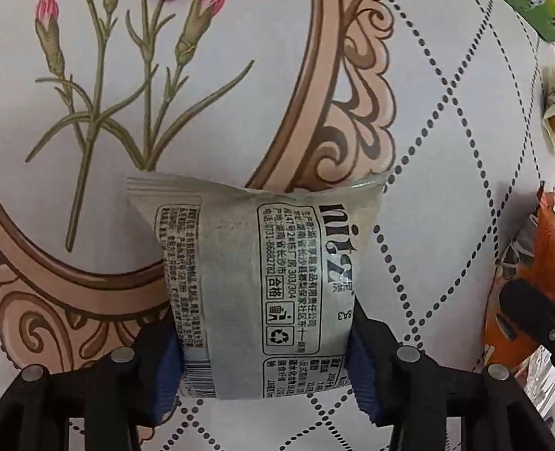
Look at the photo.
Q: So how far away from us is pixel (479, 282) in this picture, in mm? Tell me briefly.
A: Pixel (479, 282) appears at a camera distance of 126 millimetres.
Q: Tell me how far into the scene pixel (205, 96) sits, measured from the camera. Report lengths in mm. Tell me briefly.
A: The range from the camera to pixel (205, 96) is 97 millimetres.
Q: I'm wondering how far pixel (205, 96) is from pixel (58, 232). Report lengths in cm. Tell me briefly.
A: The direct distance between pixel (58, 232) and pixel (205, 96) works out to 7 centimetres.
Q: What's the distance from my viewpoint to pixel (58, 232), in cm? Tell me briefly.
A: The depth of pixel (58, 232) is 9 centimetres.
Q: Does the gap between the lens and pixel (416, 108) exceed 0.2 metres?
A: Nope.
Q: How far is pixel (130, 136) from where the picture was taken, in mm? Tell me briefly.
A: In this image, the depth of pixel (130, 136) is roughly 93 millimetres.
